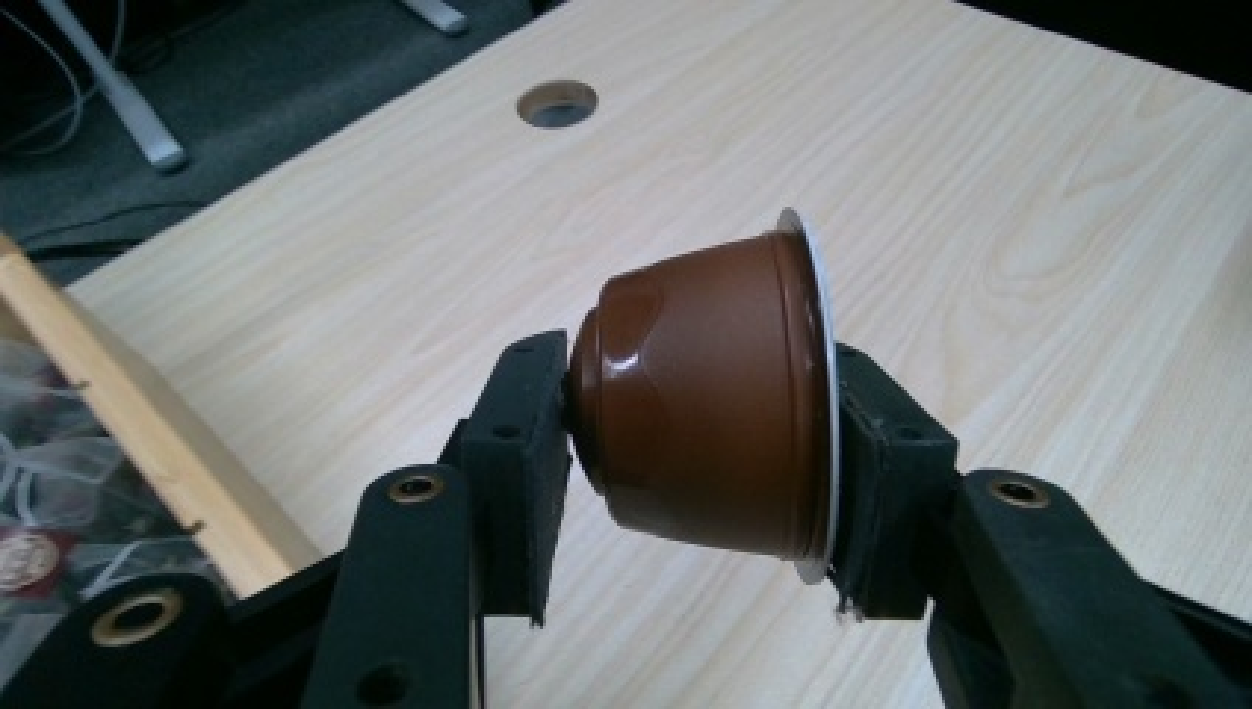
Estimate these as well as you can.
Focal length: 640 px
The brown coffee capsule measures 3.4 centimeters across.
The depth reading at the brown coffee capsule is 8.4 centimeters.
